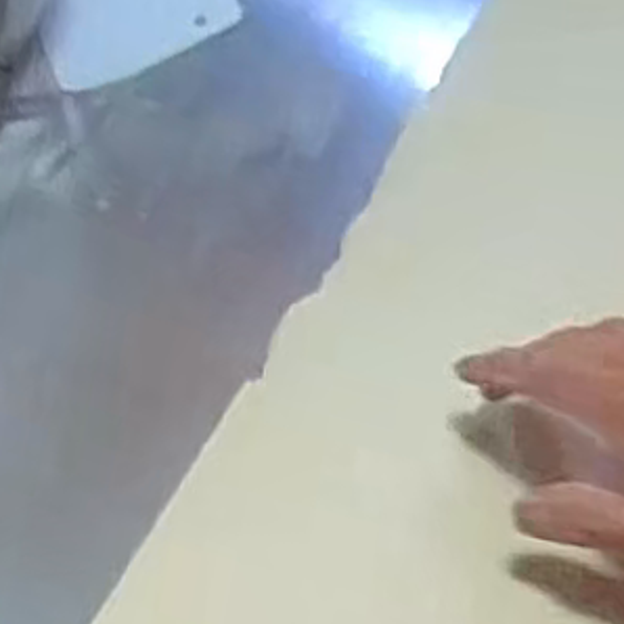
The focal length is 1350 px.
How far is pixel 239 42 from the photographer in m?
0.690

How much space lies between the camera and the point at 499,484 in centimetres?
52.7

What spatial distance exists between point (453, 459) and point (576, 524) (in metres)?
0.084

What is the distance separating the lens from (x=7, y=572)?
0.582 metres

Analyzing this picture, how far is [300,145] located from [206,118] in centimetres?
4.7

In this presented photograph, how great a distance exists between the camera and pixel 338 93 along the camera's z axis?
69.2 centimetres

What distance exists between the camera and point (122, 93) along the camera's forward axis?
2.256 ft

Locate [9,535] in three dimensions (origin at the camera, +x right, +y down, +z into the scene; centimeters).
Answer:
(-13.1, 9.7, 58.4)

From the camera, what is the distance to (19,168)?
644 millimetres

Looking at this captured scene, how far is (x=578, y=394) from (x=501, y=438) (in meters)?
0.076

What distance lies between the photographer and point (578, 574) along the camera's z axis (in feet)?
1.637

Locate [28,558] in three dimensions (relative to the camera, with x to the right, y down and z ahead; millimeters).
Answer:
(-123, 107, 586)

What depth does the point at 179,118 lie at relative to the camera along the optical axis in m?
0.661

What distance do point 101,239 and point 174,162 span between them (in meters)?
0.052

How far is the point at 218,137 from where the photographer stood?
0.659 meters

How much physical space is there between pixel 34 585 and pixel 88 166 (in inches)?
7.59

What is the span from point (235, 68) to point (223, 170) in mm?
59

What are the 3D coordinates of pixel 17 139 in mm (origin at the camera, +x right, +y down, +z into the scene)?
(-139, -82, 653)
